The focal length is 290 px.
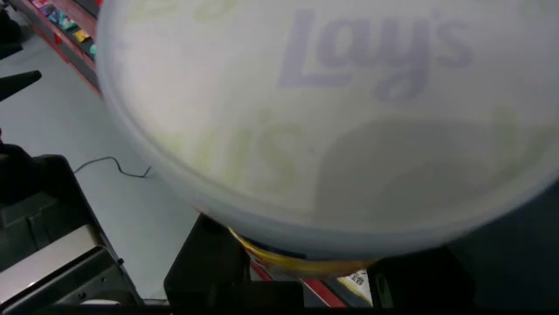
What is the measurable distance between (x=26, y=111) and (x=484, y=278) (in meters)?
2.19

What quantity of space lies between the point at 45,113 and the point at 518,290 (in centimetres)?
210.6

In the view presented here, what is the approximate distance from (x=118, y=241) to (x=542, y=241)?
138.8 cm

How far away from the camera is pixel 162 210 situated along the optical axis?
1.28m

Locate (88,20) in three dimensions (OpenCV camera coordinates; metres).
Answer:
(-0.373, -0.269, 0.560)

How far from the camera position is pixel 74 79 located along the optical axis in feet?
5.72

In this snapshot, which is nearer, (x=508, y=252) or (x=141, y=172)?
(x=508, y=252)

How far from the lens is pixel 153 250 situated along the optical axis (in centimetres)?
119.4

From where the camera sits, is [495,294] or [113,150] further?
[113,150]

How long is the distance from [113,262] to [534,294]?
1.812 ft

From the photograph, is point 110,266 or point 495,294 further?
point 110,266

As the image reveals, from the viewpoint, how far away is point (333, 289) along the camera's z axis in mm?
606

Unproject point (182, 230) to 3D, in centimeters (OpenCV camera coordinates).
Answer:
(-40.9, 31.3, 121.8)

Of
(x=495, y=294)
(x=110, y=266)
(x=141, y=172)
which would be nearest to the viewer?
(x=495, y=294)

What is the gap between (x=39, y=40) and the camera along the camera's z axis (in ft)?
6.36

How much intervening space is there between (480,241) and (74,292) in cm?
55.0

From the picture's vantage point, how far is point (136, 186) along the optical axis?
1.38 m

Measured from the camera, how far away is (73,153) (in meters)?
1.50

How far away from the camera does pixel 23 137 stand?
1566 mm

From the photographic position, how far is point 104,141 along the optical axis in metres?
1.52

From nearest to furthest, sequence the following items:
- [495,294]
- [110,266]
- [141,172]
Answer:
[495,294] < [110,266] < [141,172]

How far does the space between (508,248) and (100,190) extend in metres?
1.57

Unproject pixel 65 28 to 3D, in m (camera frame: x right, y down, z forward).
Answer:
(-0.932, -0.563, 1.244)
